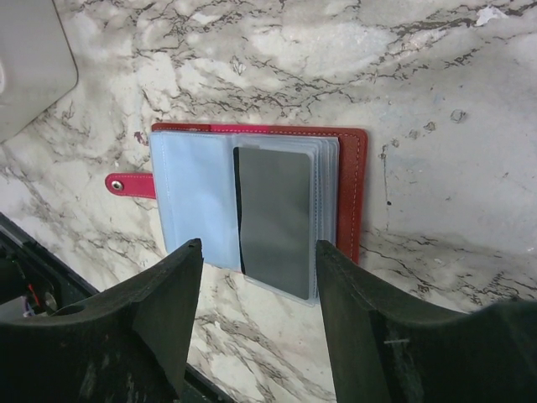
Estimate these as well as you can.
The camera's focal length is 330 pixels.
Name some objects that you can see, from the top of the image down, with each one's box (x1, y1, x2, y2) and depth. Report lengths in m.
white plastic container: [0, 0, 77, 143], 0.251 m
red leather card holder: [106, 123, 368, 262], 0.163 m

